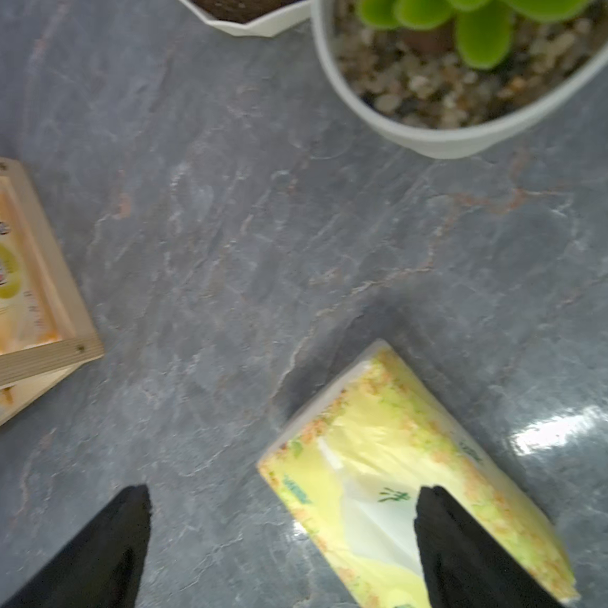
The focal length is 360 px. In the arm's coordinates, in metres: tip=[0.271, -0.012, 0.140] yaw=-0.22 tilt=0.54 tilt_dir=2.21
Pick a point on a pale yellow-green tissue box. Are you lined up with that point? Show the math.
Pale yellow-green tissue box: pixel (373, 440)
Going straight down, the gripper lands at: (351, 402)
Error right in the picture: about 0.011 m
Error up in the picture: about -0.016 m
Picture right, in the arm's axes = (cos(yaw), sin(yaw)) = (cos(-0.22), sin(-0.22)) = (0.976, -0.218)
Picture up, in the arm's axes = (-sin(yaw), cos(yaw)) = (0.218, 0.976)
Move = error right * picture right + error up * picture up = 0.011 * (0.976, -0.218) + (-0.016) * (0.218, 0.976) = (0.007, -0.018) m
Target = tip + move = (0.271, -0.012) + (0.007, -0.018) = (0.278, -0.030) m
Length of the move = sqrt(0.007^2 + (-0.018)^2) = 0.019 m
Lined up (within 0.02 m)? 0.019 < 0.02, so yes
